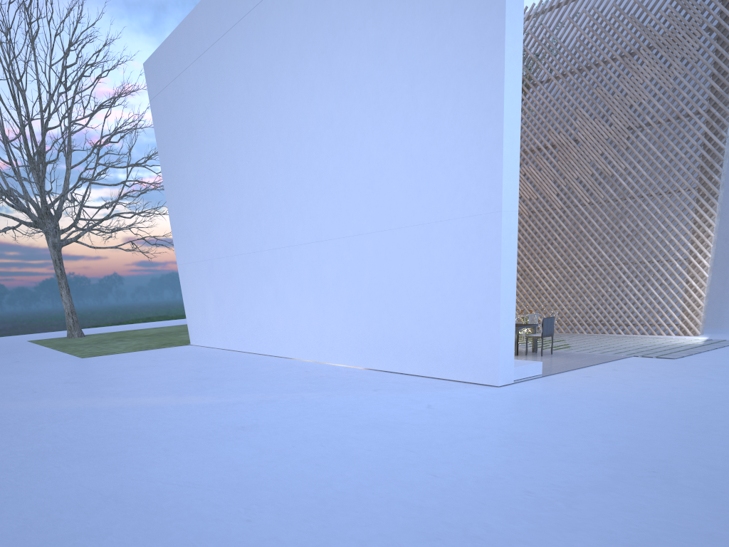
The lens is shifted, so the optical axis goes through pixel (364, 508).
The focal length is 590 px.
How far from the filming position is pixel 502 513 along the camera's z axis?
8.27ft

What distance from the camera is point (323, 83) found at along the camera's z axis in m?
5.96

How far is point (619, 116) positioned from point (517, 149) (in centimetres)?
400

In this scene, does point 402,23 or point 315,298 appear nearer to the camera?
point 402,23

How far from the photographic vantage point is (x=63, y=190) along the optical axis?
13814 mm

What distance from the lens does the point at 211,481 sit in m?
3.19

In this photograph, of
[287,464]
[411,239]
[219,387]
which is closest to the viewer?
[287,464]

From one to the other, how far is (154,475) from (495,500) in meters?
1.94

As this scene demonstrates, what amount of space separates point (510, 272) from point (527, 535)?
11.0 feet

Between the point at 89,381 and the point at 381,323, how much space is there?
3.77 meters

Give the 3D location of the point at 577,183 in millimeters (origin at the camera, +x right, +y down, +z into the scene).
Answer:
(2880, -4398, 7913)

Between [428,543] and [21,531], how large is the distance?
1.87 meters

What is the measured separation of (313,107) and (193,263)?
4.34 meters

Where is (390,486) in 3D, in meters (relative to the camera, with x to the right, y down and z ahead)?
(0.13, -0.12, 2.94)

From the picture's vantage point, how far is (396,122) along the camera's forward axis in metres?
5.28

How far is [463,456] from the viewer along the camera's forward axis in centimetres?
332

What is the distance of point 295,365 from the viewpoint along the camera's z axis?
7.41m

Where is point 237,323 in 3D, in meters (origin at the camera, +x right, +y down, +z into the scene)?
(-1.97, -2.88, 9.10)

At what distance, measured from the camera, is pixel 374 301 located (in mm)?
6229

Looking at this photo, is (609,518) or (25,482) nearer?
(609,518)

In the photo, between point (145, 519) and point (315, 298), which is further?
point (315, 298)

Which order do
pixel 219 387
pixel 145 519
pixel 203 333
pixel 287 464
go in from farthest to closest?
pixel 203 333 > pixel 219 387 > pixel 287 464 > pixel 145 519

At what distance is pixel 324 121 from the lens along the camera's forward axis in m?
6.10
